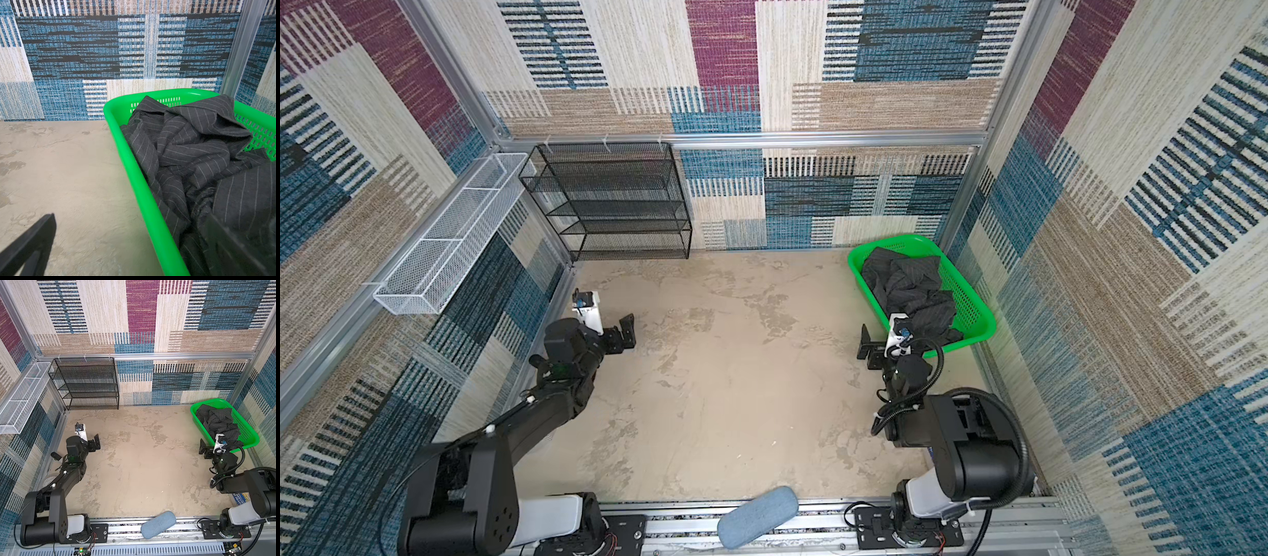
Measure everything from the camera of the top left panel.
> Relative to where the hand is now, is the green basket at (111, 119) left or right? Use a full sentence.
The lateral correction needed for the green basket at (111, 119) is to the left.
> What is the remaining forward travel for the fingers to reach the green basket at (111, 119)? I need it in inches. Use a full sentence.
Along where the gripper points, the separation between its tips and the green basket at (111, 119) is 7.1in.
